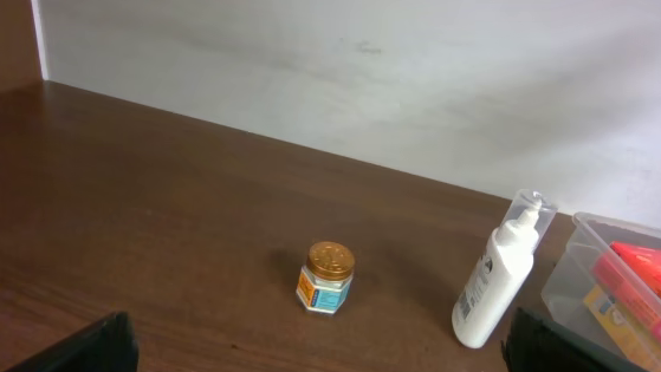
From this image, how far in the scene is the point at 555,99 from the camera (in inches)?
21.66

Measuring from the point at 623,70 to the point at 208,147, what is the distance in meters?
0.583

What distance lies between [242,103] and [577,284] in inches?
20.09

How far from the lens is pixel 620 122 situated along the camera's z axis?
1.805 ft

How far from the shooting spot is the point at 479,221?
1.742ft

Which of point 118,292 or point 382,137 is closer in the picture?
point 118,292

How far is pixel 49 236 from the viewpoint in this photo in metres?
0.334

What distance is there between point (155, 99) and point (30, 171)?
265mm

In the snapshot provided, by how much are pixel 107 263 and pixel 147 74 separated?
1.334 feet

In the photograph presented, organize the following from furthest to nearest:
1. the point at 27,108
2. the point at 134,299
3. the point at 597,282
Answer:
the point at 27,108, the point at 597,282, the point at 134,299

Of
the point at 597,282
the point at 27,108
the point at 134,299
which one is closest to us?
the point at 134,299

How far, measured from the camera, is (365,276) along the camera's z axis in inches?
14.92

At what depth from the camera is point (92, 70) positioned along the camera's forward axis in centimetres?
63.7

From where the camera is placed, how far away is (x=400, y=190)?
562 millimetres

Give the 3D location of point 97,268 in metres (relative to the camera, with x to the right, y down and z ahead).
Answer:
(-0.194, 0.069, 0.314)

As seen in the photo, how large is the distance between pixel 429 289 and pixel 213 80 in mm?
457

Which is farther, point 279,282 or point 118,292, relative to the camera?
point 279,282

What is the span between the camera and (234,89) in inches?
24.13

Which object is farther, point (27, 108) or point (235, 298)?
point (27, 108)

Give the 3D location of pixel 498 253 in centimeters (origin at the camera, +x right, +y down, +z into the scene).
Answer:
(12.5, 5.0, 28.5)

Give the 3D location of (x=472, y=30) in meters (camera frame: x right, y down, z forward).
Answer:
(0.193, -0.212, 0.526)

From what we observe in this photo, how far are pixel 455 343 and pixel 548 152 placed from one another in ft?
1.272

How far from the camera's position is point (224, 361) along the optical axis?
10.40 inches
